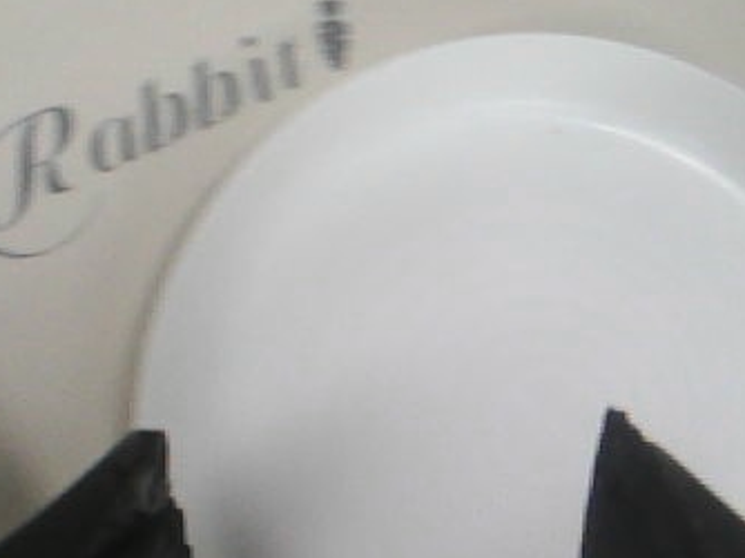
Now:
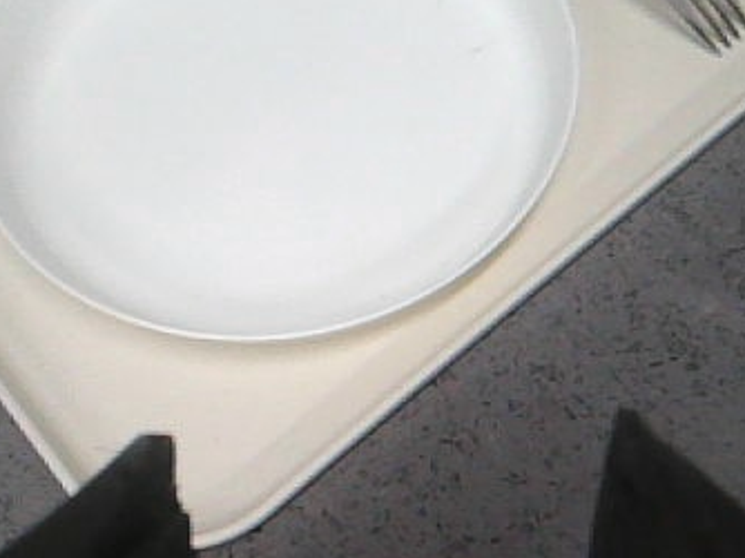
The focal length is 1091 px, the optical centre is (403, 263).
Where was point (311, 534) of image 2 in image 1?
out of view
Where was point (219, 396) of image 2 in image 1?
out of view
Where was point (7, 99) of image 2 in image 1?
[193, 372]
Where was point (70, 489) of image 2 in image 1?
out of view
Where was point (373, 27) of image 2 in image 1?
[689, 350]
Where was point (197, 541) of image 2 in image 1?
out of view
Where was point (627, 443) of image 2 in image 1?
on the gripper
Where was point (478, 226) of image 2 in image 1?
out of view
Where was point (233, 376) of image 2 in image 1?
out of view
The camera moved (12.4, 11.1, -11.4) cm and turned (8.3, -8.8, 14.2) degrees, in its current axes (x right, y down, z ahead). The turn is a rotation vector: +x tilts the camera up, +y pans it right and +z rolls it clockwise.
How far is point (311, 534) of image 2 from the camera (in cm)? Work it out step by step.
Same point in image 1: out of view, so can't triangulate
Estimated depth ≈ 28.2 cm
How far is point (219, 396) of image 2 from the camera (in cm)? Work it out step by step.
Same point in image 1: out of view, so can't triangulate
Estimated depth ≈ 30.0 cm
